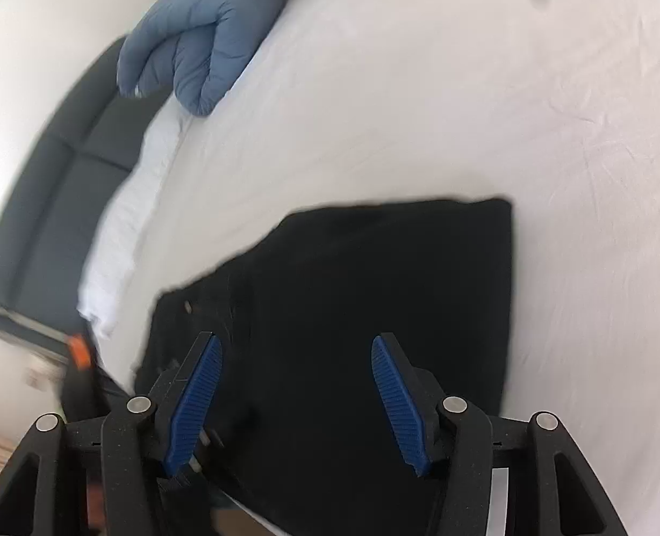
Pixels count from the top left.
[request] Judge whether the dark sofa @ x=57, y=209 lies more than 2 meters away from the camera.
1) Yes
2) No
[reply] 2) No
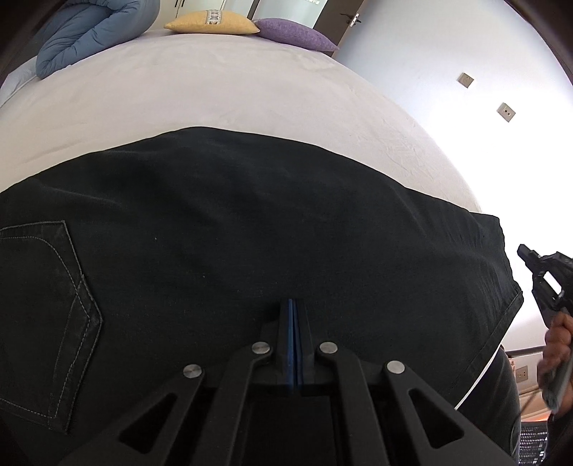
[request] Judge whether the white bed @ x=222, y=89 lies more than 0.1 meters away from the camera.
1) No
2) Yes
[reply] 2) Yes
